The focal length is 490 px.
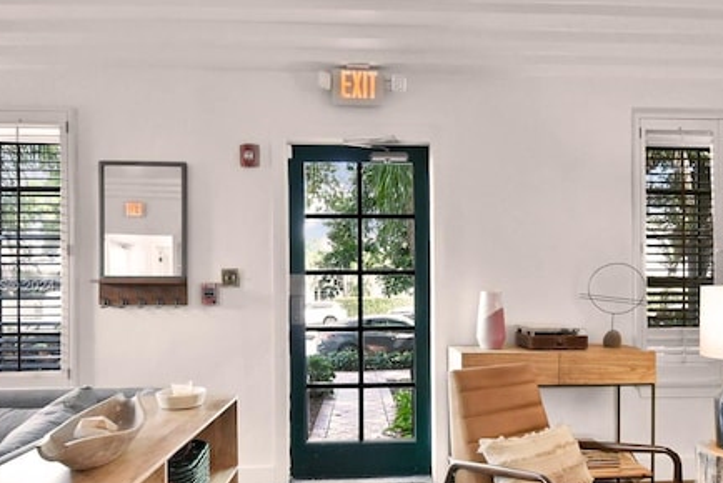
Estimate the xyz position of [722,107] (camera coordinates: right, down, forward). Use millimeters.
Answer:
(2480, -907, 3420)

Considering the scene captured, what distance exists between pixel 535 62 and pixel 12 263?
3.57 metres

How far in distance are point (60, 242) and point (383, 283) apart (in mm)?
2090

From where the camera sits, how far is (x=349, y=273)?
3.32m

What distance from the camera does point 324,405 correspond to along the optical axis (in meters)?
3.27

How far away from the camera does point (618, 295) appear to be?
10.7 ft

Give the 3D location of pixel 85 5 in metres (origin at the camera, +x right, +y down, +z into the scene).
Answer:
(-1.46, -1.23, 2.79)

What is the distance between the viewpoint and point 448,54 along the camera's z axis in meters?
3.19

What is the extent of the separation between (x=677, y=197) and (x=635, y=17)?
1.25m

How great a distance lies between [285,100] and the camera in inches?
132

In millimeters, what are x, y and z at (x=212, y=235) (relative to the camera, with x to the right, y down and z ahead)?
(-964, -24, 3249)

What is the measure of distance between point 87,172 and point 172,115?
655mm

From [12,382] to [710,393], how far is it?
15.1 ft

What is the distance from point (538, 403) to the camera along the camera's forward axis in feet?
7.74

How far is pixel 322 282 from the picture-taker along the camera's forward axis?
10.9 ft

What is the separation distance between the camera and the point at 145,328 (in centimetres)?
319

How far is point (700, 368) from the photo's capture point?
10.6 ft

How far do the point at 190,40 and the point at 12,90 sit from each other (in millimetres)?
1288
